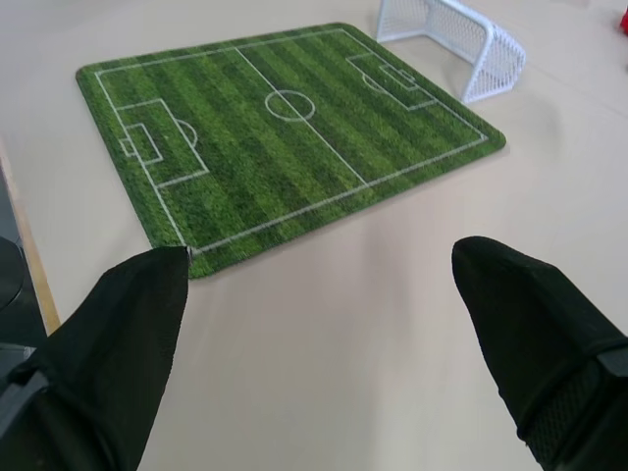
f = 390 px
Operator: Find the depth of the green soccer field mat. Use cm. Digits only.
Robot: 23.0
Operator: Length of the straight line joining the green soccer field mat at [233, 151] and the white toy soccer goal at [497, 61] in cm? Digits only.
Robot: 20.4
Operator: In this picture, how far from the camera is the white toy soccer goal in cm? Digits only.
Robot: 28.0
